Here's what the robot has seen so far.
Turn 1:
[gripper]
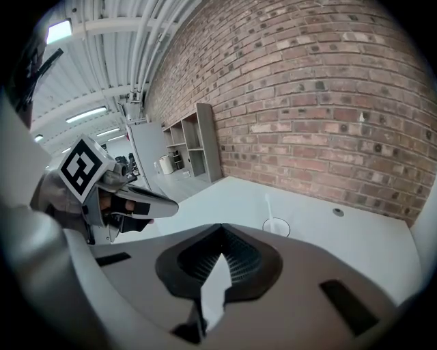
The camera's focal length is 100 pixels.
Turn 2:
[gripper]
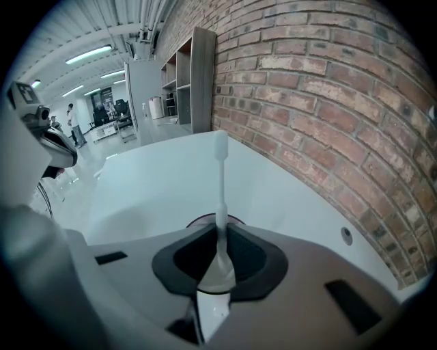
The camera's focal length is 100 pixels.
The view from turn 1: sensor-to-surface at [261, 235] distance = 70 mm
